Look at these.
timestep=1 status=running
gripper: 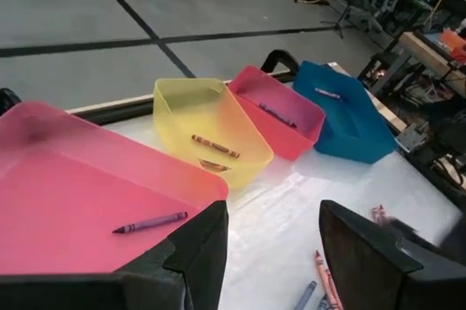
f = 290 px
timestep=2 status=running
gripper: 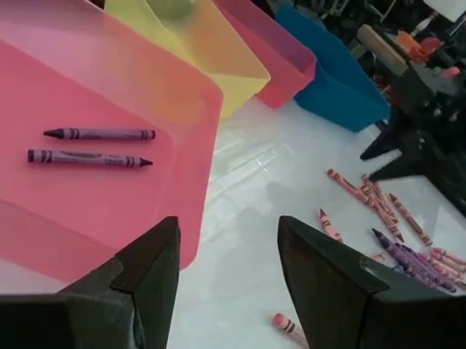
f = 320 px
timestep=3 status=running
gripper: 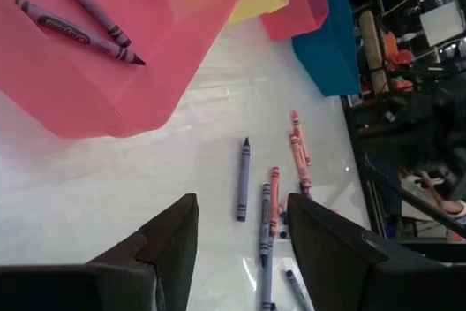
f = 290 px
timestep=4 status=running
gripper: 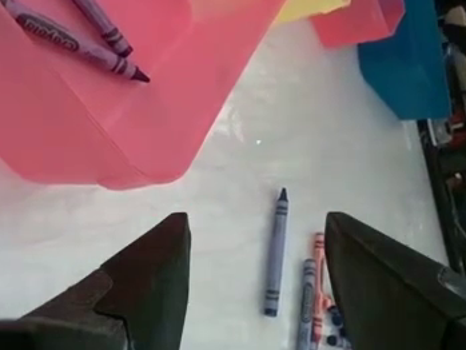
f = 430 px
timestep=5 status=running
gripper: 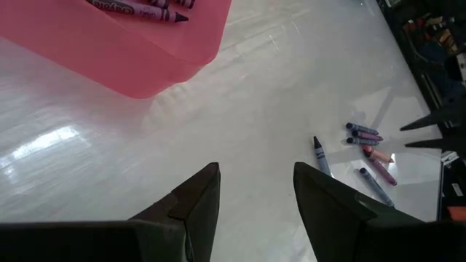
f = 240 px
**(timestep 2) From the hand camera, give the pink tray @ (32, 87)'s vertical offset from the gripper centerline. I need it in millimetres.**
37 mm up

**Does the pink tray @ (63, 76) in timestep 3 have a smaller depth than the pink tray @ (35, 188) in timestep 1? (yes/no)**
yes

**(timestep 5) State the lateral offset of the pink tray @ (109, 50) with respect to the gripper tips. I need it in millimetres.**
71 mm left

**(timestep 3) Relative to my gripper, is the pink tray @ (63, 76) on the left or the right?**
left

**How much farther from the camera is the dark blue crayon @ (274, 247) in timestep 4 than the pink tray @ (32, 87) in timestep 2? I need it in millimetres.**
46 mm

